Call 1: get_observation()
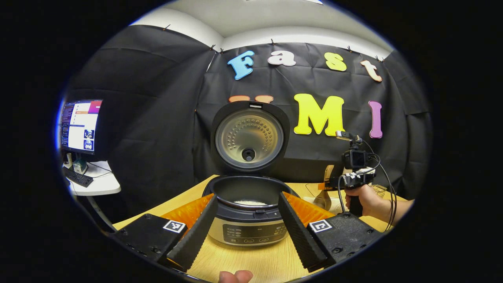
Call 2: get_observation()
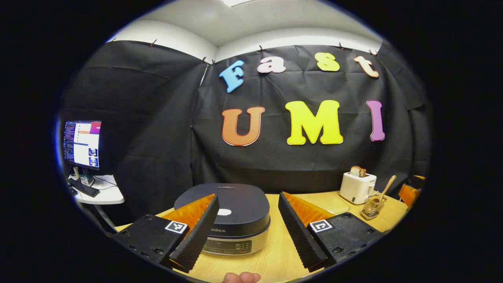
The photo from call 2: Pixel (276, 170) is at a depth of 68.1cm.
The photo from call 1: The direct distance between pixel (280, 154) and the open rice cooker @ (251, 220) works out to 24.6cm.
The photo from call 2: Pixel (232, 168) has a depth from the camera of 76.8cm.
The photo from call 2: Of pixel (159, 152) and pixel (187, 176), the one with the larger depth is pixel (187, 176).
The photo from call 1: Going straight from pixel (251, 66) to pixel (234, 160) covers 85.6cm.
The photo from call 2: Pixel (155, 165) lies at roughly 66.3cm from the camera.
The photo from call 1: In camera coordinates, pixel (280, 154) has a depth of 36.0cm.
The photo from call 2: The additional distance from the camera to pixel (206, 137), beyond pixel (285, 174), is 16.8cm.
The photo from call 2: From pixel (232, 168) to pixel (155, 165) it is 55.3cm.
